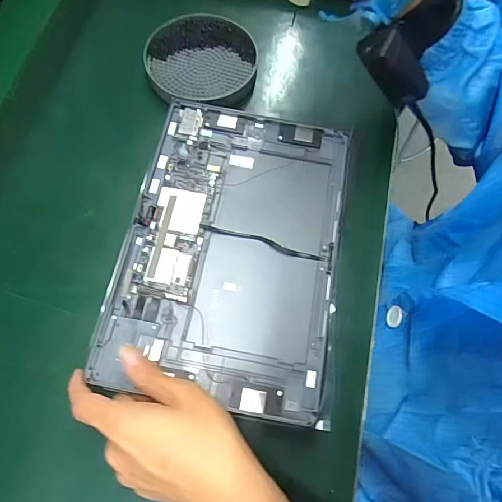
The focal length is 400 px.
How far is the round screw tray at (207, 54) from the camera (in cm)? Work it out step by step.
Endpoints: (143, 58), (257, 58)
Real size ≈ 11.7 cm
Apparent size = 257 - 143 = 114 px
Depth = focal length × real size / apparent size = 400 × 11.7 / 114 = 41.1 cm
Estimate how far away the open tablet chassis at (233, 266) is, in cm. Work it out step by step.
Endpoints: (284, 121), (233, 413)
Real size ≈ 24.3 cm
Apparent size = √((284 - 233)² + (413 - 121)²) = 296 px
Depth = focal length × real size / apparent size = 400 × 24.3 / 296 = 32.8 cm
